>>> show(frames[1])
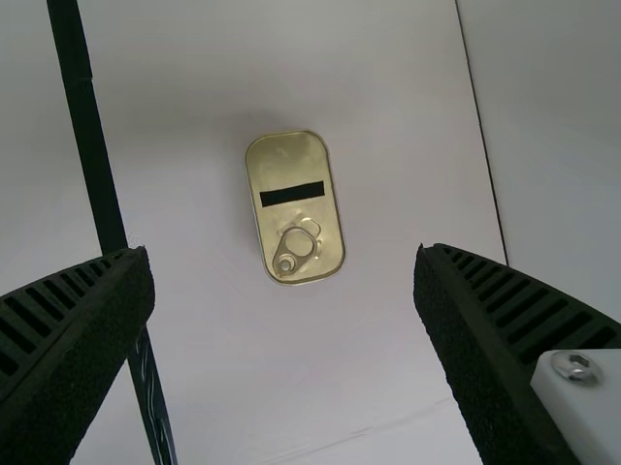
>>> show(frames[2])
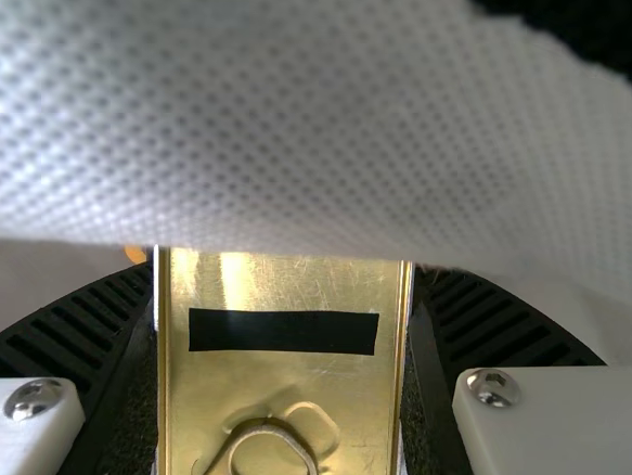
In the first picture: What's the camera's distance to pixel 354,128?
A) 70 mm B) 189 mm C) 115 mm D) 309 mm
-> D) 309 mm
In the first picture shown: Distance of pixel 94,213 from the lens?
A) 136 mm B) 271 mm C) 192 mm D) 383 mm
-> B) 271 mm
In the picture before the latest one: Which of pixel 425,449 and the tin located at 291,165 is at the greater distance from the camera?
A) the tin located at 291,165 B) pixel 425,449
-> B) pixel 425,449
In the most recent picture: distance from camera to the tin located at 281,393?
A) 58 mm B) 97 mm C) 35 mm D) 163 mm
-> B) 97 mm
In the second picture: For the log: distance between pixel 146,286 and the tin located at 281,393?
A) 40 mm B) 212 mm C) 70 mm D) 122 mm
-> A) 40 mm
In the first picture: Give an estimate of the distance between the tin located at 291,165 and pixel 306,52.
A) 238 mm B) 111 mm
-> B) 111 mm
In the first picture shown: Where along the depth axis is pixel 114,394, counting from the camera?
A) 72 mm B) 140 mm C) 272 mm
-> C) 272 mm
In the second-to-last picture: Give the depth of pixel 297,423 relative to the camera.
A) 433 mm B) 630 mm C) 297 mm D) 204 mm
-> C) 297 mm
